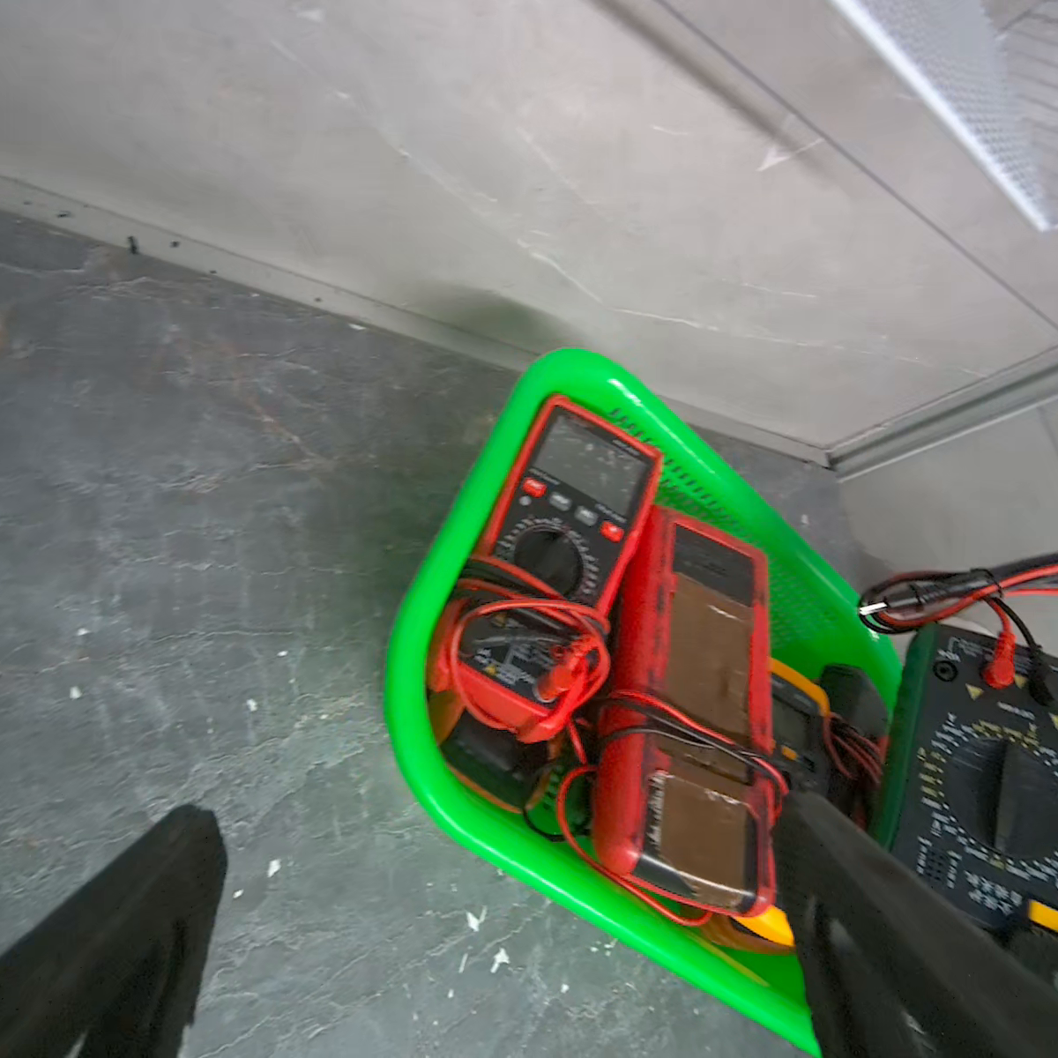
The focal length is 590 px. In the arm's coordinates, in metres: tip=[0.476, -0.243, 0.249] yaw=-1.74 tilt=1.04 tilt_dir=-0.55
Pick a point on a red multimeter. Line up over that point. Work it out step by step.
Red multimeter: pixel (579, 490)
Going straight down, the gripper lands at: (226, 826)
Error right in the picture ≈ 0.129 m
Error up in the picture ≈ 0.150 m
Picture right, in the arm's axes = (cos(yaw), sin(yaw)) = (cos(-1.74), sin(-1.74)) = (-0.168, -0.986)
Picture up, in the arm's axes = (-sin(yaw), cos(yaw)) = (0.986, -0.168)
Move = error right * picture right + error up * picture up = 0.129 * (-0.168, -0.986) + 0.150 * (0.986, -0.168) = (0.126, -0.152) m
Target = tip + move = (0.476, -0.243) + (0.126, -0.152) = (0.602, -0.395) m
Distance to move = sqrt(0.126^2 + (-0.152)^2) = 0.197 m
Lined up before moving (within 0.02 m)? 0.197 >= 0.02, so no
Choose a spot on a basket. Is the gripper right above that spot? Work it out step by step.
Basket: pixel (820, 637)
Going straight down, the gripper lands at: (226, 826)
Error right in the picture ≈ 0.396 m
Error up in the picture ≈ 0.120 m
Picture right, in the arm's axes = (cos(yaw), sin(yaw)) = (cos(-1.74), sin(-1.74)) = (-0.168, -0.986)
Picture up, in the arm's axes = (-sin(yaw), cos(yaw)) = (0.986, -0.168)
Move = error right * picture right + error up * picture up = 0.396 * (-0.168, -0.986) + 0.120 * (0.986, -0.168) = (0.052, -0.411) m
Target = tip + move = (0.476, -0.243) + (0.052, -0.411) = (0.528, -0.654) m
Distance to move = sqrt(0.052^2 + (-0.411)^2) = 0.414 m
Lined up (within 0.02 m)? 0.414 >= 0.02, so no
